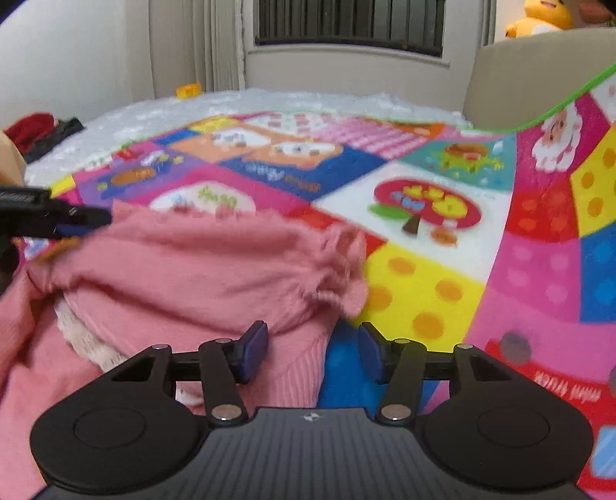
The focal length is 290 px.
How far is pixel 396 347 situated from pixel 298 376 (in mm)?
52

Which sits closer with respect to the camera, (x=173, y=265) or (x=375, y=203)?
(x=173, y=265)

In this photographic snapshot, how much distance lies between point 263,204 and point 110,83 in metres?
1.907

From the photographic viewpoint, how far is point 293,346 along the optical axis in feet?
0.458

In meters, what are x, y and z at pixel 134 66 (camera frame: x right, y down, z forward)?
(-1.236, -1.361, 1.359)

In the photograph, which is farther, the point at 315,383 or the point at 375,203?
the point at 375,203

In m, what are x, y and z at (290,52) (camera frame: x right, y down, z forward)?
(-0.157, -1.528, 1.688)

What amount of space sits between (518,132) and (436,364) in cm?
48.7

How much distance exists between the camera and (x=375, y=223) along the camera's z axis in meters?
0.297

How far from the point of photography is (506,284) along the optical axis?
0.685 feet

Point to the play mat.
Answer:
(423, 277)

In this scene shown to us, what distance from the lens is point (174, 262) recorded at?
0.164 metres

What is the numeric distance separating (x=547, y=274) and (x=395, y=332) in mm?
165

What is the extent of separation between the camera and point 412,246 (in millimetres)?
262

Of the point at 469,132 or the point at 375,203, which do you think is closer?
the point at 375,203

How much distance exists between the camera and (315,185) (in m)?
0.379

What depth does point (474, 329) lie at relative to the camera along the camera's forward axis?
0.592 feet

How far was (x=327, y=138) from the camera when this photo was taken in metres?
0.571
